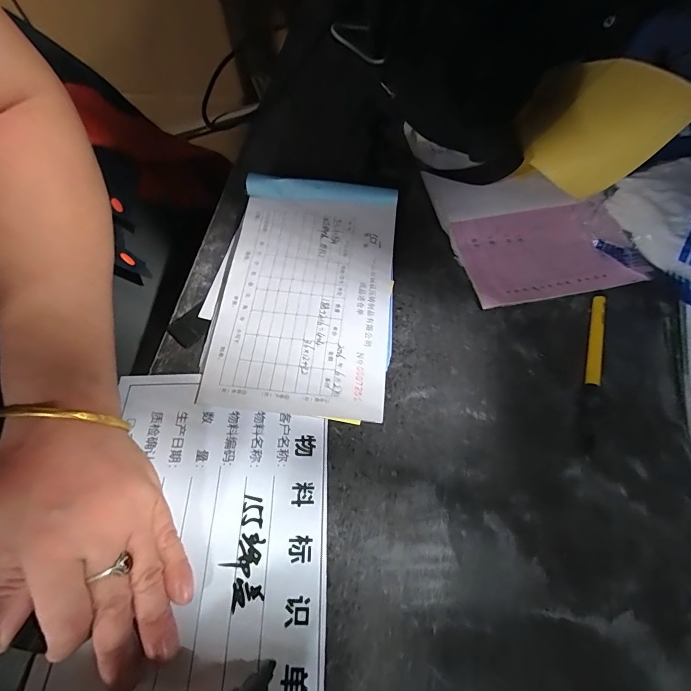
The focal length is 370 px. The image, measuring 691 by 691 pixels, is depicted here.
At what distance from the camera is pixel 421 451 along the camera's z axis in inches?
9.59

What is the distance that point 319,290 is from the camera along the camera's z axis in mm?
290

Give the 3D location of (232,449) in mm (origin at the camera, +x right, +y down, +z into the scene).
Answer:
(-75, 69, 244)

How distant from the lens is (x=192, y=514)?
8.96 inches

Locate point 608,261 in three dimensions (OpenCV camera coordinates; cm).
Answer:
(22.1, -7.1, 31.1)

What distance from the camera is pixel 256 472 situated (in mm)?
238

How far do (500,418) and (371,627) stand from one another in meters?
0.15

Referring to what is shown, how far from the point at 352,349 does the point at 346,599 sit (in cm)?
15.3

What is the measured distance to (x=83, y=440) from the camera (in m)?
0.20

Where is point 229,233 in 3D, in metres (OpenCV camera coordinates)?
(-0.103, -0.099, 0.328)

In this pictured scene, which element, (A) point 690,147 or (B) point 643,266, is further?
(A) point 690,147

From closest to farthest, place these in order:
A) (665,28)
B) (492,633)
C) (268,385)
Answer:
(492,633), (268,385), (665,28)

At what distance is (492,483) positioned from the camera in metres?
0.23

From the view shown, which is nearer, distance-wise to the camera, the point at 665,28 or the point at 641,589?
the point at 641,589

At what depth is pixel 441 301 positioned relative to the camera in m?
0.30

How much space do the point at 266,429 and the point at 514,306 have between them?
0.705 feet

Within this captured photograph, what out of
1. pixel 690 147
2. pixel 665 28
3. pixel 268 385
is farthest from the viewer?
pixel 690 147

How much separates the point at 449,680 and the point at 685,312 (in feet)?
0.98

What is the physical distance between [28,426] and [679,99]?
465 mm

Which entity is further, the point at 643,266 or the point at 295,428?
the point at 643,266

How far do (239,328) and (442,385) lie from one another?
0.15m

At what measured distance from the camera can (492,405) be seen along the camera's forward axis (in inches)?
10.21

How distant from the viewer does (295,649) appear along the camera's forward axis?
19.6 cm
